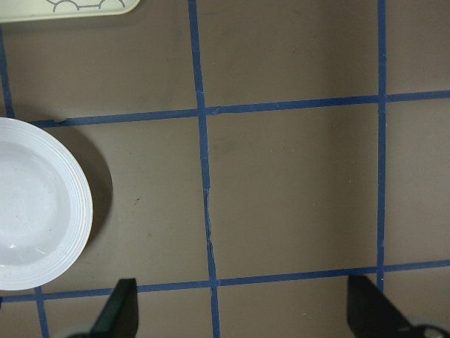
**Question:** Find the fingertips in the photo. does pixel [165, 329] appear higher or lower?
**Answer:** lower

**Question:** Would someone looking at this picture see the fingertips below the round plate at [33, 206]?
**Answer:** yes

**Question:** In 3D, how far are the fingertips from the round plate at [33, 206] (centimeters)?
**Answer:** 39.1 centimetres

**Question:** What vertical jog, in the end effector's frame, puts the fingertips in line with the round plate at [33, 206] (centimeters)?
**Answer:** down 3.1 centimetres

